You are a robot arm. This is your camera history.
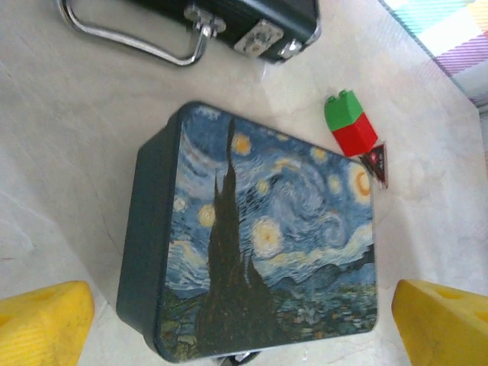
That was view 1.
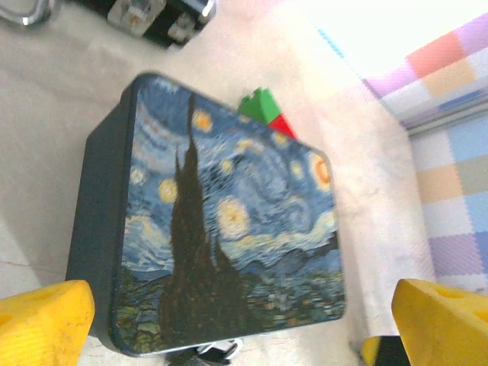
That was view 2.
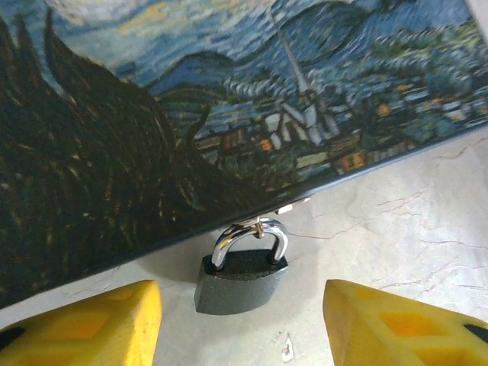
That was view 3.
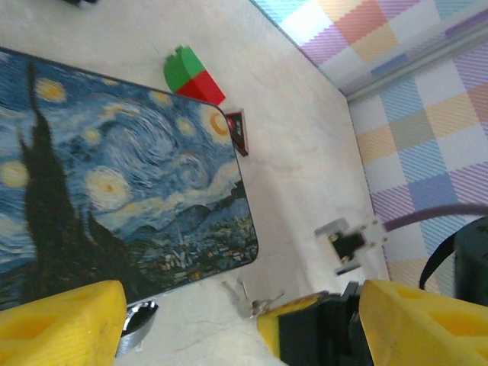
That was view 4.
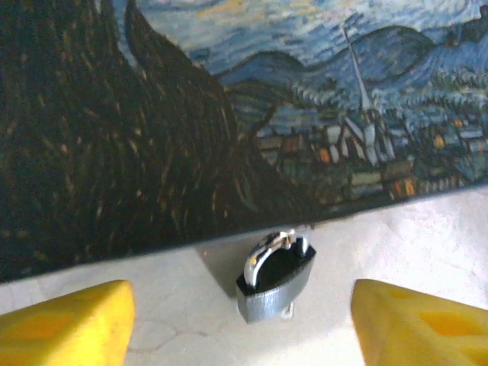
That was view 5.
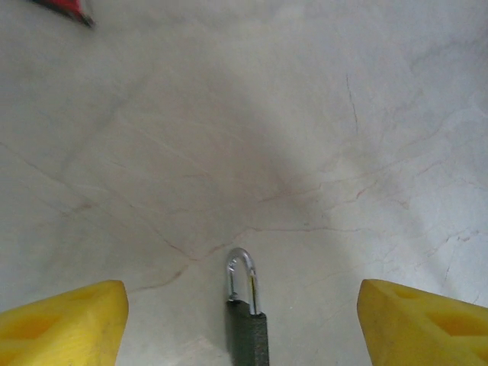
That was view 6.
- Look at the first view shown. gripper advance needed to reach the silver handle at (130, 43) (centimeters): 17
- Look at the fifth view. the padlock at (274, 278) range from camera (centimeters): 10
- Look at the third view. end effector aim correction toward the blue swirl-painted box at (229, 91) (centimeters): left 0 / up 6
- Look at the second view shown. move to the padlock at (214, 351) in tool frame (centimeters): left 2 / down 10 / forward 5
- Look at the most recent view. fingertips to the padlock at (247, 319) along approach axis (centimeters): 3
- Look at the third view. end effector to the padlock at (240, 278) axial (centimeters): 1
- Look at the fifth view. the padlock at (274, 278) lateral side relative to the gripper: right
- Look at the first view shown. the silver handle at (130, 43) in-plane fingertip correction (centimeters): left 8 / up 7
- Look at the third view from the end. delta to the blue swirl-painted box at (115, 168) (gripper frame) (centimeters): left 7 / up 1 / forward 8
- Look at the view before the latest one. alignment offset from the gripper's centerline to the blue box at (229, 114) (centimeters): left 0 / up 6
